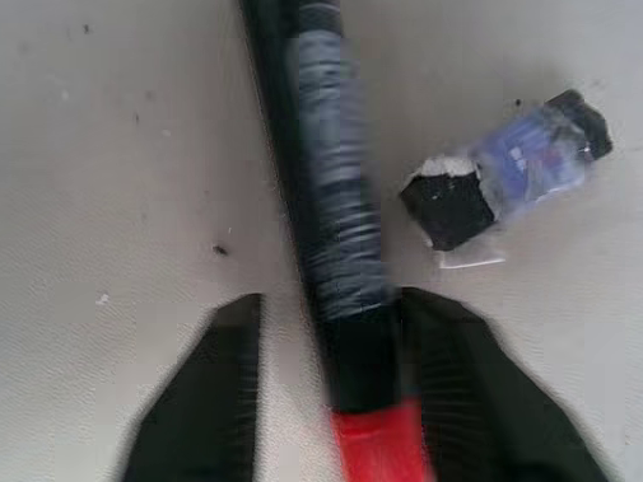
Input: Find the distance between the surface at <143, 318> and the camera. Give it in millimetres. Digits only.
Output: 103
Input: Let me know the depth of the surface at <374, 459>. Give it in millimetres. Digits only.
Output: 94
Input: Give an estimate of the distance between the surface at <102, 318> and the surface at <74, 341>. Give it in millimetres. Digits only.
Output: 7
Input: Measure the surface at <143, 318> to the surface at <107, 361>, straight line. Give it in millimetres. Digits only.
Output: 12
